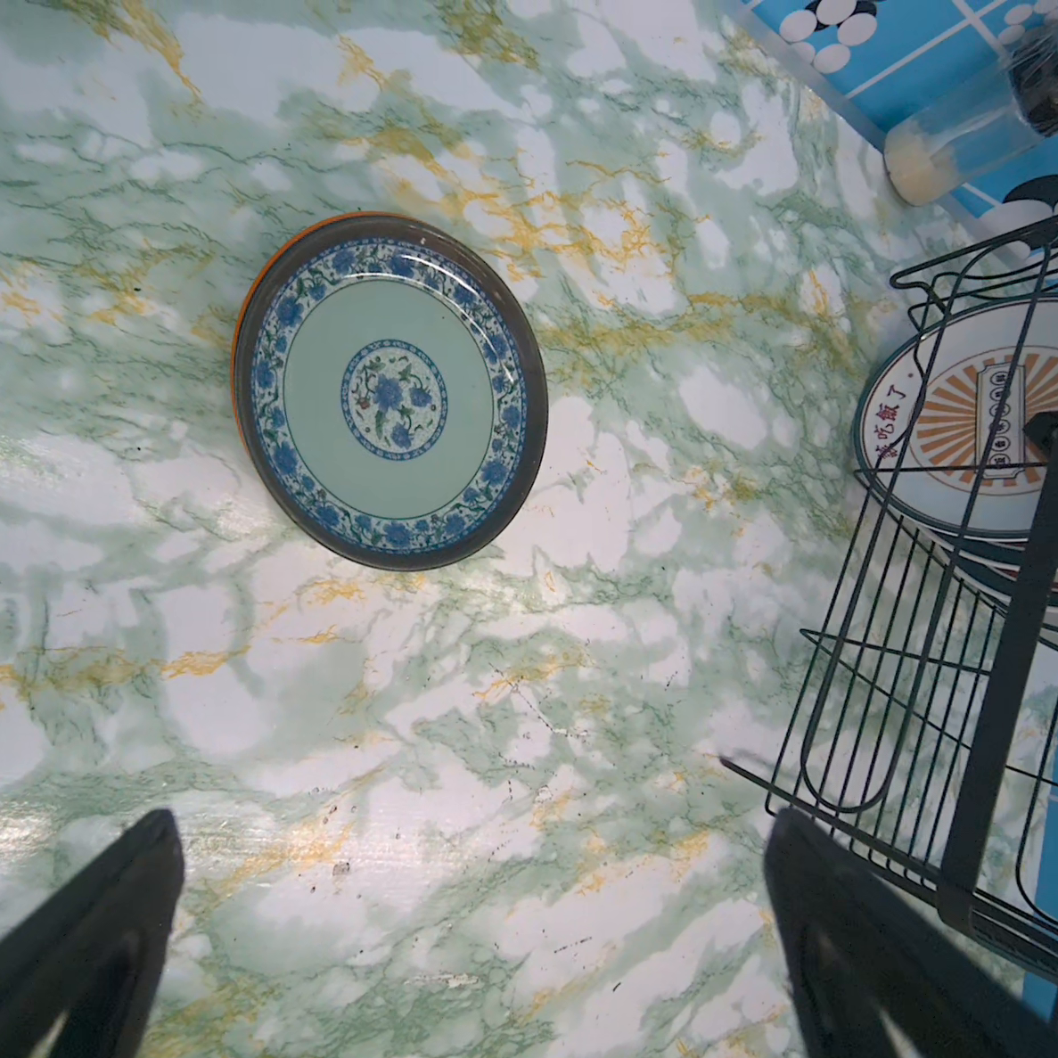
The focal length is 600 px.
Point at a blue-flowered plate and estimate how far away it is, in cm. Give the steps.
Position in the image: (389, 381)
Edge pixels: (250, 456), (529, 327)
Size in pixels = sqrt((529 - 250)^2 + (456 - 327)^2) = 307 px
Actual size: about 15.0 cm
Distance from the camera = focal length * actual size / size in pixels = 600 * 15.0 / 307 = 29.3 cm
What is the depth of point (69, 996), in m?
0.073
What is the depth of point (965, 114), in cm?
45.3
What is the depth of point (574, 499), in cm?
36.6
